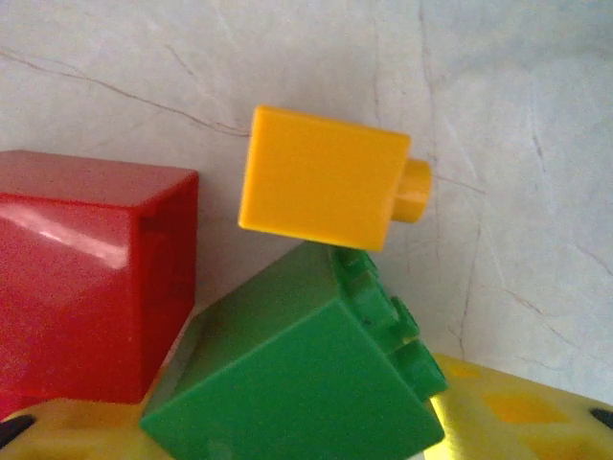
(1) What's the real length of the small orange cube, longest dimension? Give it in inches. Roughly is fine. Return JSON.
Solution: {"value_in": 1}
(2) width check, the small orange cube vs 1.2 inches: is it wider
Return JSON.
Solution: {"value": false}
